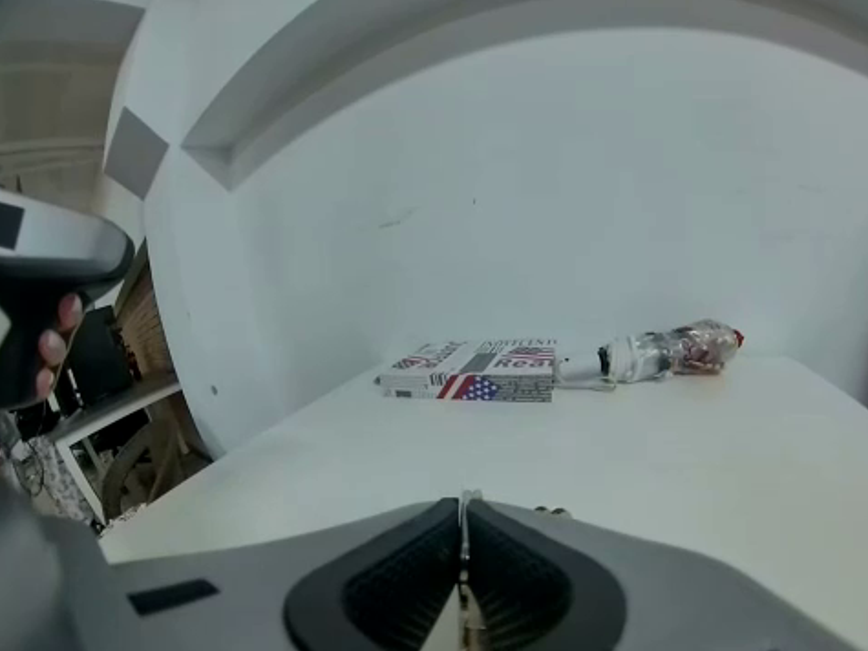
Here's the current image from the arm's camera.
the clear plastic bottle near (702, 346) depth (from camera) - 30.4 centimetres
